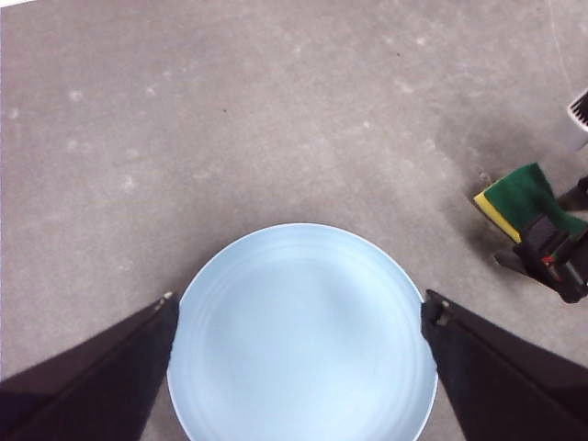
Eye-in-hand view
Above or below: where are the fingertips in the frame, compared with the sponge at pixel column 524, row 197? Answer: The fingertips appear below the sponge at pixel column 524, row 197 in the frame.
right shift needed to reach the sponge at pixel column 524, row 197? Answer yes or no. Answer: yes
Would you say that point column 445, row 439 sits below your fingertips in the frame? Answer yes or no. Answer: Yes.
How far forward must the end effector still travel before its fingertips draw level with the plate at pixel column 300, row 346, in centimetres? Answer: In the gripper's forward direction, the gap from the tips to the plate at pixel column 300, row 346 measures 16.3 centimetres.
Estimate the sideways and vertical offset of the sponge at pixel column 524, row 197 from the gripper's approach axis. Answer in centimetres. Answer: In the gripper's own frame, pointing the fingers straight at the sponge at pixel column 524, row 197 calls for a shift of 20.2 centimetres to the right and 4.0 centimetres down.
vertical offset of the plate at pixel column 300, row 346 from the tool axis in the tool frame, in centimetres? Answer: The up/down offset of the plate at pixel column 300, row 346 from the tool axis, in the gripper's frame, is 14.0 centimetres down.
